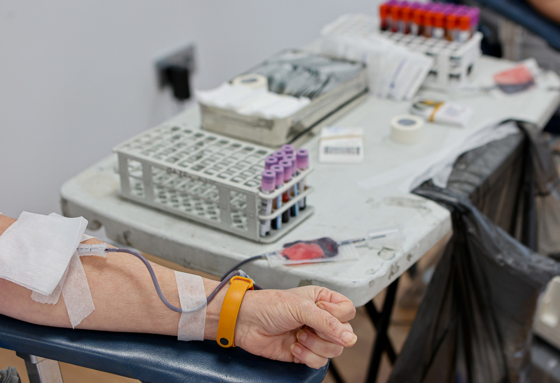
Between the orange wristband and the point at [24, 166], the one more in the foreground is the orange wristband.
Between the white gauze packet located at [442, 112] and the purple-capped blood tube located at [266, 202], the one more in the foreground is the purple-capped blood tube.
Between the white plastic test tube rack located at [204, 179] and the roll of white medical tape located at [252, 81], the one more in the foreground is the white plastic test tube rack.
Between the point at [278, 176] and the point at [22, 198], the one more in the foreground is the point at [278, 176].
Along the camera's viewing axis, the point at [116, 306] is 79.9 cm out.
From the point at [22, 198] to the white gauze packet located at [442, 112] it is 67.0 cm.
